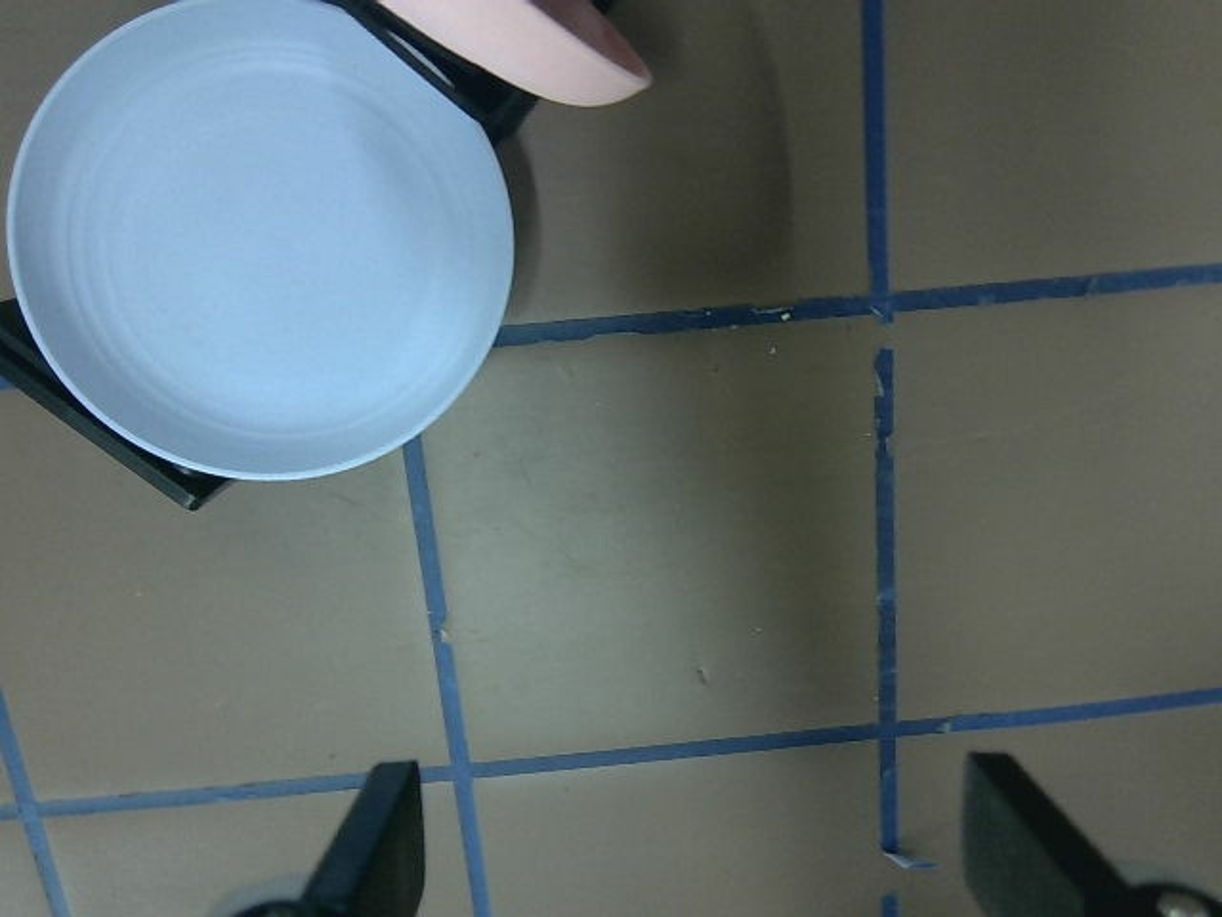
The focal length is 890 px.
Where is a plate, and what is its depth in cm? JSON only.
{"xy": [260, 228], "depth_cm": 39.8}
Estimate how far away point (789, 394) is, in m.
0.45
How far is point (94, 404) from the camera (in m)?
0.36
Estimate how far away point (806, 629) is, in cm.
48.2
